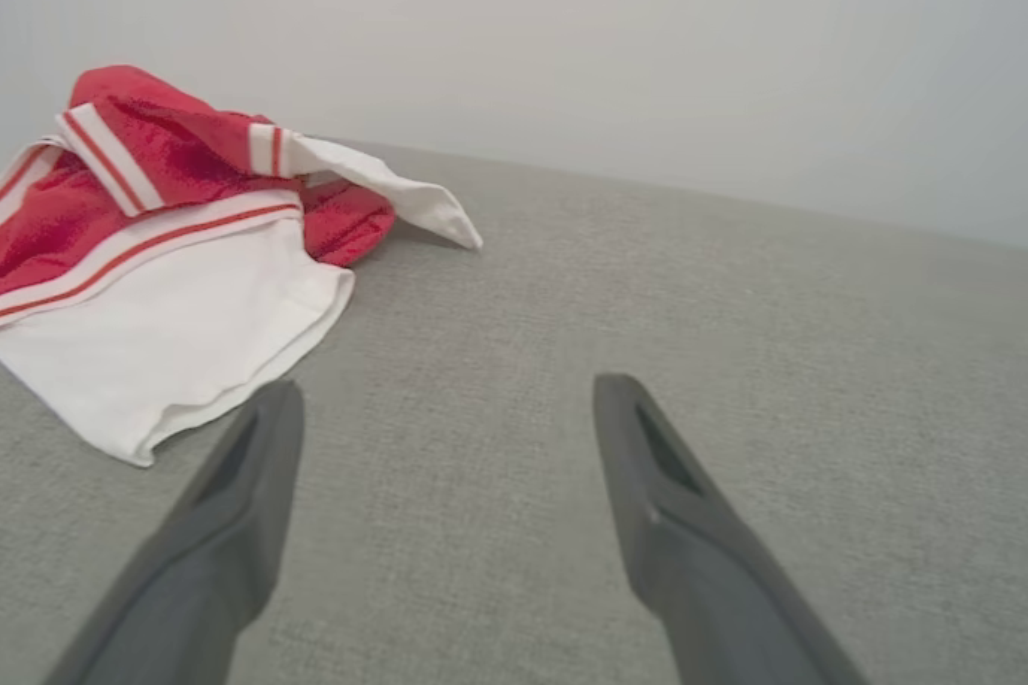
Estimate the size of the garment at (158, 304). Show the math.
True size ≈ 15.3 cm
Edge pixels: (61, 418), (303, 135)
Size in pixels = √((303 - 61)² + (418 - 135)²) = 372 px
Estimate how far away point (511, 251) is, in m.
0.400
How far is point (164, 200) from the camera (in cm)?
32.6
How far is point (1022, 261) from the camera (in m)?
0.434
